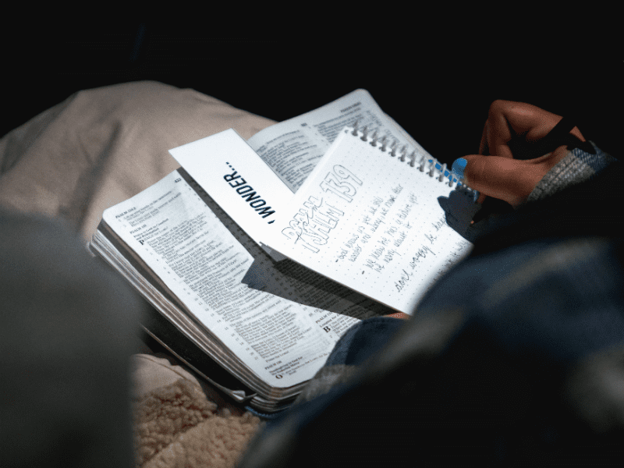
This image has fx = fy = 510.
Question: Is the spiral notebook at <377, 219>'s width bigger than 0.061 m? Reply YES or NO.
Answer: YES.

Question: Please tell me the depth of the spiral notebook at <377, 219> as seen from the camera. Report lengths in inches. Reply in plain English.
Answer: Along the camera's viewing axis, the spiral notebook at <377, 219> is 13.5 in out.

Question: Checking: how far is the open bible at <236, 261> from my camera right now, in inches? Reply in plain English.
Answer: The open bible at <236, 261> has a depth from the camera of 13.0 in.

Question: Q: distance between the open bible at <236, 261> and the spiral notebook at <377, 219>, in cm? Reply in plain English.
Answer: Between the open bible at <236, 261> and the spiral notebook at <377, 219>, the distance is 9.8 cm.

